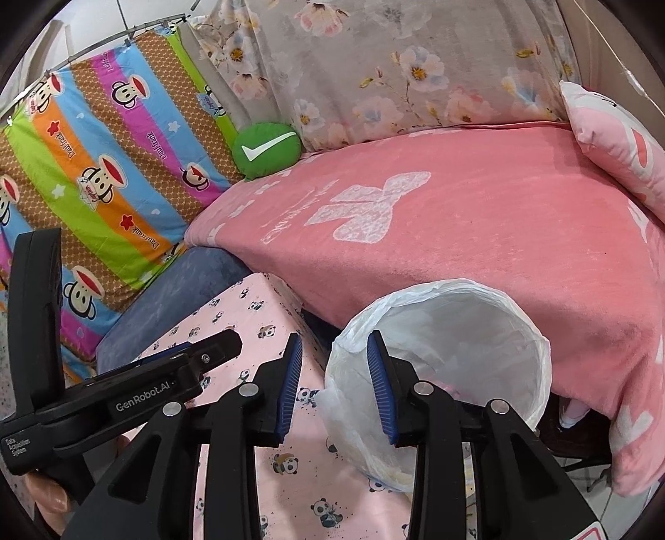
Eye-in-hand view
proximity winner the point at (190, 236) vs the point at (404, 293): point at (404, 293)
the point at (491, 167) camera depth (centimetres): 43.1
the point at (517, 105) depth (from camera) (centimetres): 48.7
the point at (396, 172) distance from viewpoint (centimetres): 58.2
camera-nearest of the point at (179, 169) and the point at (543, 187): point at (543, 187)
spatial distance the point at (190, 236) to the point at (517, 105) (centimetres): 132.9
